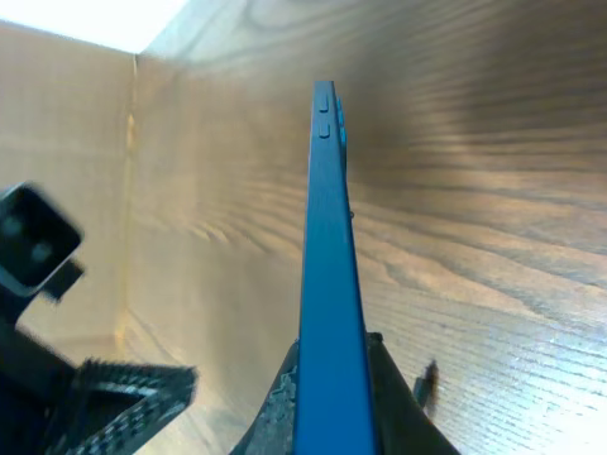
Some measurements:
1. How distant is pixel (x=441, y=61) from pixel (x=226, y=91)?
[A] 0.31 metres
[B] 0.67 metres
A
2. Which lies at a shorter distance from the camera: pixel (x=223, y=80) or pixel (x=262, y=410)?
[A] pixel (x=223, y=80)
[B] pixel (x=262, y=410)
B
3. Looking at this photo, what's the depth of pixel (x=429, y=142)?
[A] 0.24 metres
[B] 0.07 metres
[C] 0.13 metres
A
4. Depth estimate for pixel (x=226, y=91), please.
[A] 0.35 metres
[B] 0.49 metres
B
